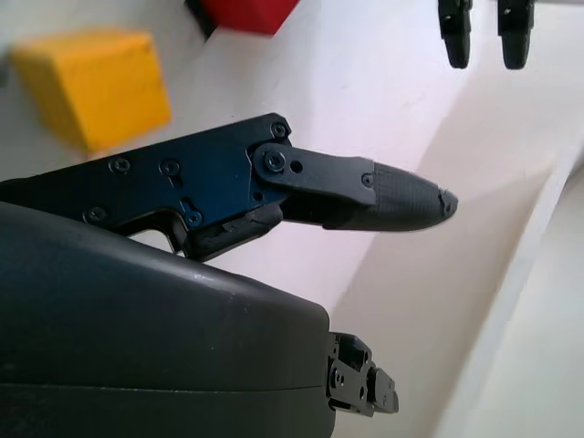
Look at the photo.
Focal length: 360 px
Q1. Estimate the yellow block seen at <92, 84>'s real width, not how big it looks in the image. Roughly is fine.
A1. Roughly 6 centimetres.

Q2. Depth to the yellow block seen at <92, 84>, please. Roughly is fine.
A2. 16 centimetres or so.

